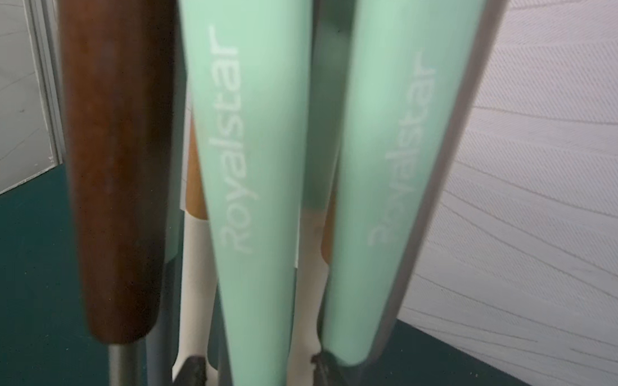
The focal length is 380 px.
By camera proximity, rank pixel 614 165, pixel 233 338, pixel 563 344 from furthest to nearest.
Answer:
pixel 563 344 > pixel 614 165 > pixel 233 338

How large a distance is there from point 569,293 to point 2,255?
2.262 ft

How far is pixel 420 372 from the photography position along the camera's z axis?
0.482m

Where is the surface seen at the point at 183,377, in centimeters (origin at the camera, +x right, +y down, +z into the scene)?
(-2.8, 3.7, 8.3)

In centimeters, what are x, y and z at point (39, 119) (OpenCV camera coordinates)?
(-48.8, -12.3, 61.1)

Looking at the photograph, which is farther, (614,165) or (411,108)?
(614,165)

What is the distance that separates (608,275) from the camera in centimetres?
42.7

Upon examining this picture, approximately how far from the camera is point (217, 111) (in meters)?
0.056

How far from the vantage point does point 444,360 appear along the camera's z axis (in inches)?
19.84

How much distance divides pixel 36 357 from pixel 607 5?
61.9 cm

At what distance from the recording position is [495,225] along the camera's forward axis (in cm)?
45.3

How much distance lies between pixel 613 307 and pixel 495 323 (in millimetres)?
109

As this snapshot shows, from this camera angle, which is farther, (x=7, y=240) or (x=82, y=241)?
(x=7, y=240)

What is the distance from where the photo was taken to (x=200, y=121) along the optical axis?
0.058m

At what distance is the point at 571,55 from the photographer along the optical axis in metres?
0.363

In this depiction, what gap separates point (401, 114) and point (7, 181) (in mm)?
753

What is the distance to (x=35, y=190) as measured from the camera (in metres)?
0.598

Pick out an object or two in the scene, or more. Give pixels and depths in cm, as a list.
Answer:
- mint-handled spatula (244,94): 5.5 cm
